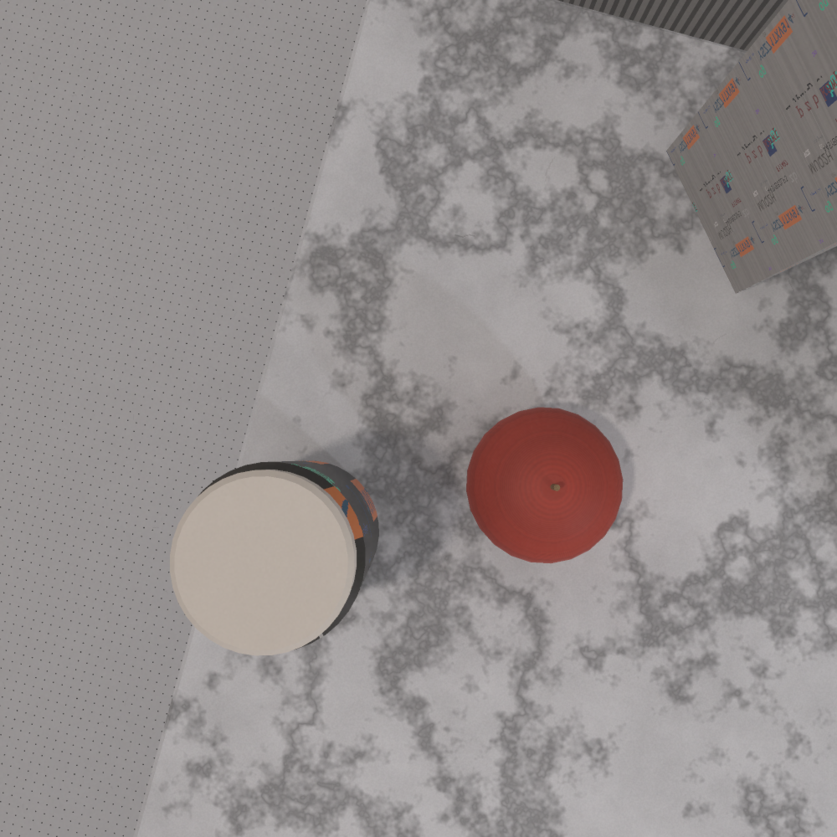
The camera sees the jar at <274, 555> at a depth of thirty-two centimetres.
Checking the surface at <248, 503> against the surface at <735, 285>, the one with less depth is the surface at <248, 503>.
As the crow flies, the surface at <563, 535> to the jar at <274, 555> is fourteen centimetres.
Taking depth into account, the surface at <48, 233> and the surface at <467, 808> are ninety-two centimetres apart.
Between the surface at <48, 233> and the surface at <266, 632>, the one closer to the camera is the surface at <266, 632>.
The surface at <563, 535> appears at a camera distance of forty-one centimetres.
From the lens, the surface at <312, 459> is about forty-seven centimetres away.
